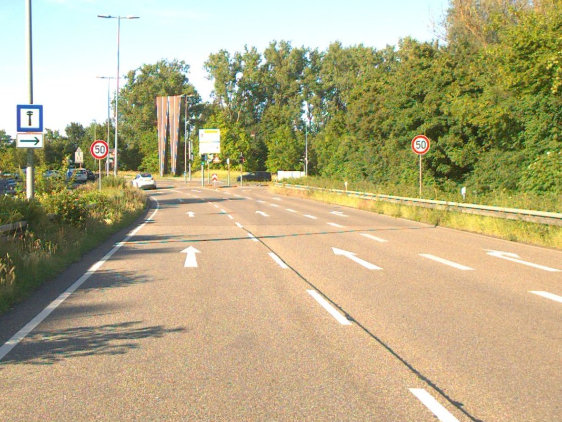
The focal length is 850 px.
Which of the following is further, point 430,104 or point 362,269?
point 430,104

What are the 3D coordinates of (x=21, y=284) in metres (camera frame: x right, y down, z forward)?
(-3.51, 0.95, 11.31)

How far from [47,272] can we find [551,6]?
100 feet

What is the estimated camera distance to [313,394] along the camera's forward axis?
6389 millimetres

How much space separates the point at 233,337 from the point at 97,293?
377cm

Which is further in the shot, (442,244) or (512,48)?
(512,48)

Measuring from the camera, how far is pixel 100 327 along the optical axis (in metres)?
8.88

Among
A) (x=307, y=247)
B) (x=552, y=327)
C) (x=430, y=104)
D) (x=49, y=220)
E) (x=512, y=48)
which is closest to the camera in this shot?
(x=552, y=327)

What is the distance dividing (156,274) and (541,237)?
11.5 meters

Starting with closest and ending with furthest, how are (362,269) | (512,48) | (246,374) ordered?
(246,374)
(362,269)
(512,48)

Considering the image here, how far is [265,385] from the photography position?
6.59 metres

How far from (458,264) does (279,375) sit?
33.0ft

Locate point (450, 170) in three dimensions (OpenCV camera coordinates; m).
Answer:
(9.19, -2.09, 47.26)

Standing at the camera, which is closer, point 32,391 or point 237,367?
point 32,391

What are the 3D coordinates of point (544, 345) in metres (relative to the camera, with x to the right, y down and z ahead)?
(2.53, 1.23, 8.50)

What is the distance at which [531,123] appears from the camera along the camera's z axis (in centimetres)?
3263

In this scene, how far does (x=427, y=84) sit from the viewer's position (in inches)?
1892

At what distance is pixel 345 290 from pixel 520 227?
474 inches

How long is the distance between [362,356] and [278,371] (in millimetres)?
963

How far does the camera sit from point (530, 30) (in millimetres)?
34745

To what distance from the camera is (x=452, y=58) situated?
58750 mm

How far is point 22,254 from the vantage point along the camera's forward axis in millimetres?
12908

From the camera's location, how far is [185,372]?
692 cm
